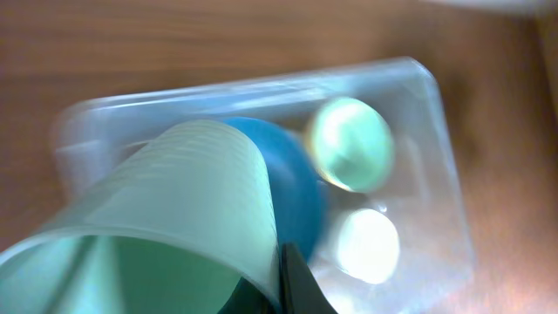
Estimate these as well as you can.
What depth does the camera see point (281, 175) at?
Along the camera's viewing axis, point (281, 175) is 37cm out.
Verify: point (44, 139) has smaller depth from the camera than point (406, 23). (yes/no)
yes
Which is more close to camera, point (79, 79) or point (366, 92)?
Looking at point (79, 79) and point (366, 92), what sits nearer the lens is point (79, 79).
How far are point (44, 139) and point (366, 92) from each other?
Measured in 3D, the distance from point (44, 139) to point (366, 92) is 45cm.
How far does the camera sit from point (382, 78)?
The range from the camera to point (382, 78) is 50cm.
Can you tell if point (335, 17) is more than 20cm away from the camera? (yes/no)
yes
